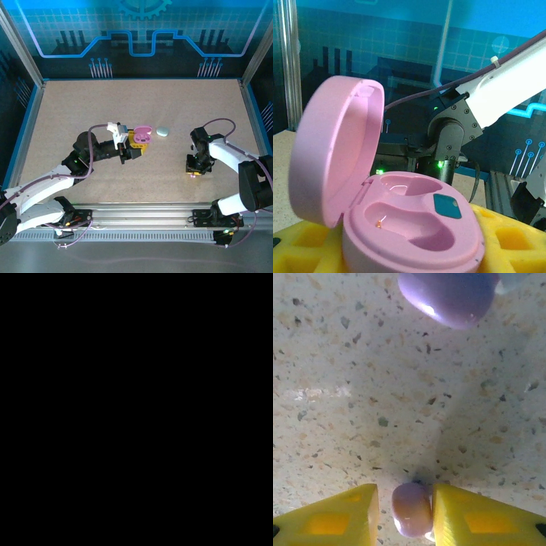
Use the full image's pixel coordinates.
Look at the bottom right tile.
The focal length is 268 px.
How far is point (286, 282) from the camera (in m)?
0.070
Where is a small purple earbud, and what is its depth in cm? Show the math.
Location: (411, 508)
Endpoints: (410, 482), (413, 537)
Size in pixels = √((413 − 410)² + (537 − 482)²) = 55 px
Real size ≈ 1.9 cm
Depth = focal length × real size ÷ size in pixels = 268 × 1.9 ÷ 55 = 9.3 cm
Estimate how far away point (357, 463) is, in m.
0.099
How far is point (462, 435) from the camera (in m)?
0.086
